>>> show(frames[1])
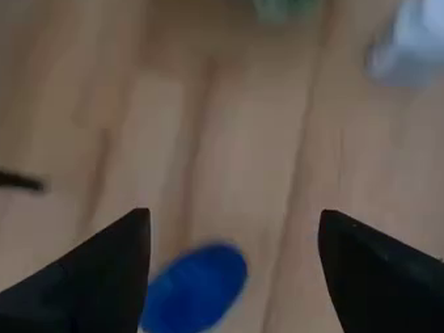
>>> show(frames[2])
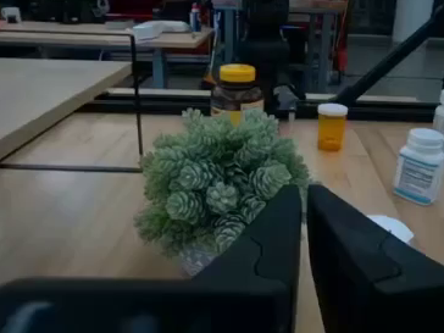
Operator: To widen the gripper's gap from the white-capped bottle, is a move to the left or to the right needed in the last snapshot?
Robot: left
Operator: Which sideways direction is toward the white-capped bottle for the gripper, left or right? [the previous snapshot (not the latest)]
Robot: right
